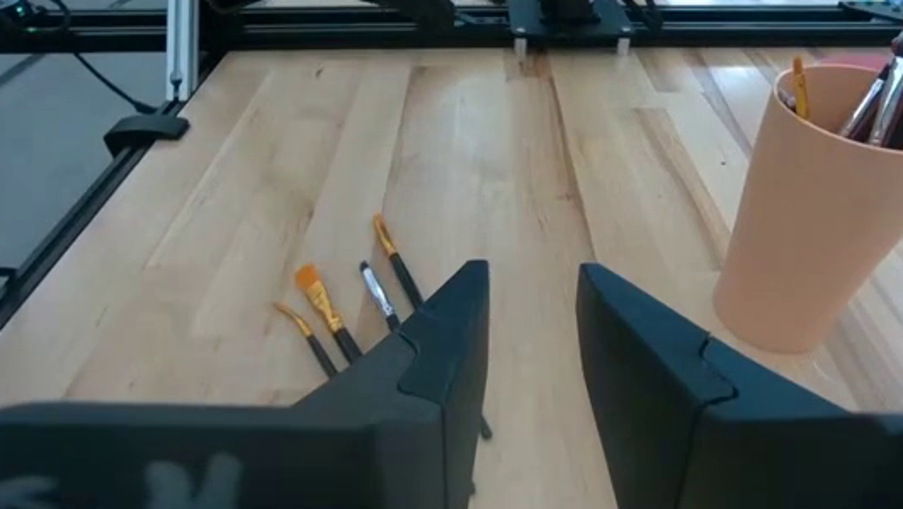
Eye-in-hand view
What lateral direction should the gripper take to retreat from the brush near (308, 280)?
Right
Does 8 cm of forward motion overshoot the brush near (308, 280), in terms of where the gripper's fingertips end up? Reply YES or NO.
NO
